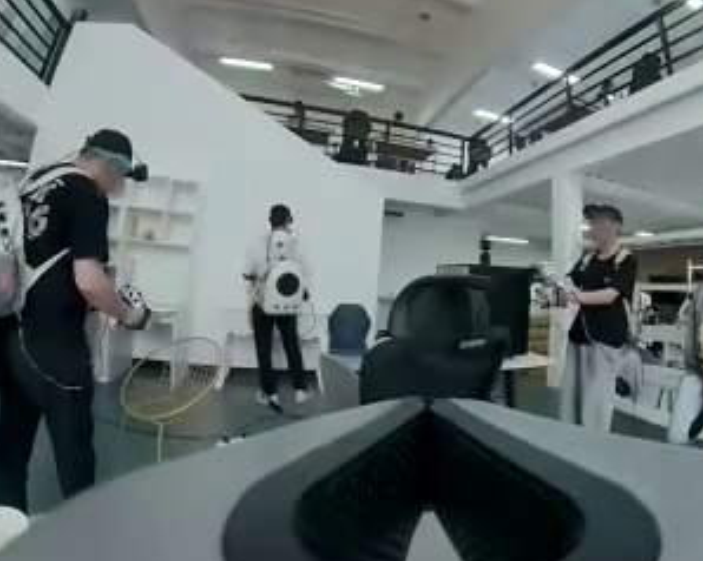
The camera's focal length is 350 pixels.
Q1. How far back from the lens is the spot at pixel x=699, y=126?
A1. roughly 1.73 m

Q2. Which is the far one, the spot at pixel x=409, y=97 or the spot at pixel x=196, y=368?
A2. the spot at pixel x=409, y=97

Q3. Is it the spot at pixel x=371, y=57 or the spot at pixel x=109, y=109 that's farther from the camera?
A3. the spot at pixel x=371, y=57

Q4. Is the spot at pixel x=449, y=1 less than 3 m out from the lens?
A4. no

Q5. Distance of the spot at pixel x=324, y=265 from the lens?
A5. roughly 3.73 m

